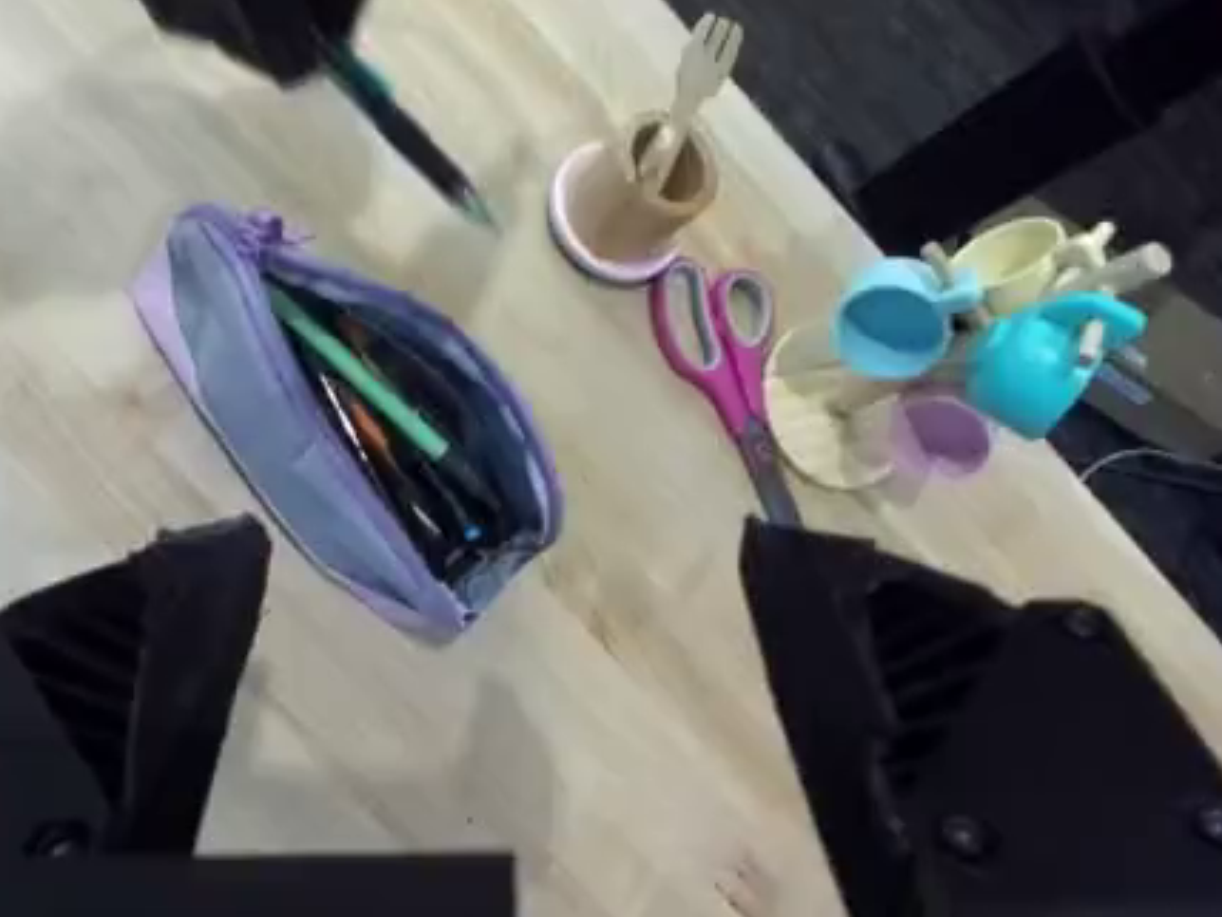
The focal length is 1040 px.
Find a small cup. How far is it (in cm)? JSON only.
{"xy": [895, 317], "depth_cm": 51.4}
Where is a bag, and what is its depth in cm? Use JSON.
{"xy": [232, 257], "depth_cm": 40.4}
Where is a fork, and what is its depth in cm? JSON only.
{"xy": [710, 52], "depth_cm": 50.0}
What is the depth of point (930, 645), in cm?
14.2
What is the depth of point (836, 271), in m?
0.63
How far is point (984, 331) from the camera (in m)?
0.47
